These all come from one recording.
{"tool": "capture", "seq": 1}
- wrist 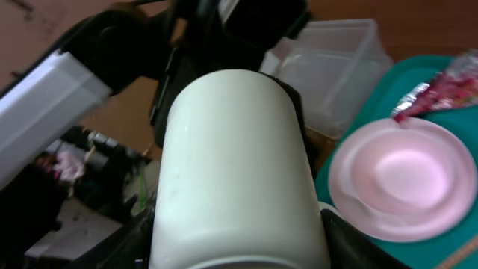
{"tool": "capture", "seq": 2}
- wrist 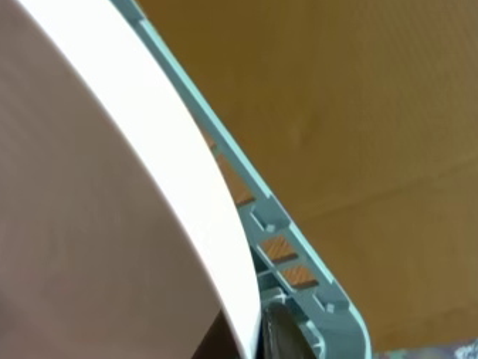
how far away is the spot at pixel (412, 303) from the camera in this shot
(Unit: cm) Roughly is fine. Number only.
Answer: 55
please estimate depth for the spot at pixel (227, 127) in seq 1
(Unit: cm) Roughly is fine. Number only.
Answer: 9
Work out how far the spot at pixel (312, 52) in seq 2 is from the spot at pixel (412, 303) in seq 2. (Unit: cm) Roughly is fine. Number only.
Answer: 32
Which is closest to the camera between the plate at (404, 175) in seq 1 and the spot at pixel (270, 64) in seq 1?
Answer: plate at (404, 175) in seq 1
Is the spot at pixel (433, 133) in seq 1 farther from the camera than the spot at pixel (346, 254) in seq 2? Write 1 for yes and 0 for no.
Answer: 0
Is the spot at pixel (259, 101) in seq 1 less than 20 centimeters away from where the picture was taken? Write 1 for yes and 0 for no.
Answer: 1
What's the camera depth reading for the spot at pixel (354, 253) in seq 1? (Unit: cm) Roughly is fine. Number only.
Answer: 7
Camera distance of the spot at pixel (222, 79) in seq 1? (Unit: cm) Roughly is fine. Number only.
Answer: 11
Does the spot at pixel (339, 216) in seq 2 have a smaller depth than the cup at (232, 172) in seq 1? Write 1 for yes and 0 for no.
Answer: 0
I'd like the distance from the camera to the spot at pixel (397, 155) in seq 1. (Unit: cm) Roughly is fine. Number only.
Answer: 36
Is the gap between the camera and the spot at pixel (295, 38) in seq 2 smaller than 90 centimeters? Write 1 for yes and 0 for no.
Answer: 1
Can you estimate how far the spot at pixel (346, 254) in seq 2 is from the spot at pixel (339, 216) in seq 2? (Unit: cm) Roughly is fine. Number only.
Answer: 5
